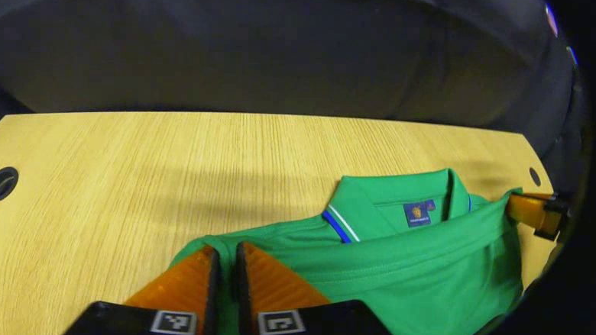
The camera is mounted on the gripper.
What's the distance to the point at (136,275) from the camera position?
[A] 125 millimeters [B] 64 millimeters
[A]
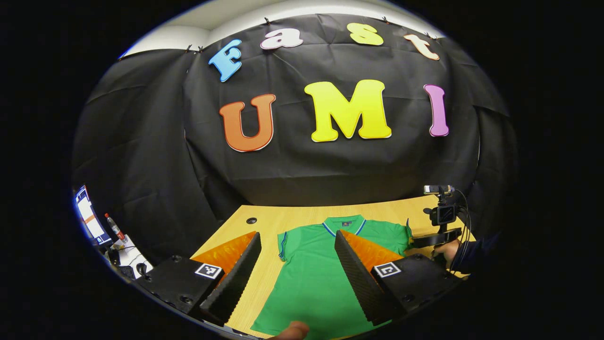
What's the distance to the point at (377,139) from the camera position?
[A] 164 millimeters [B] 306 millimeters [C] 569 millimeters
[C]
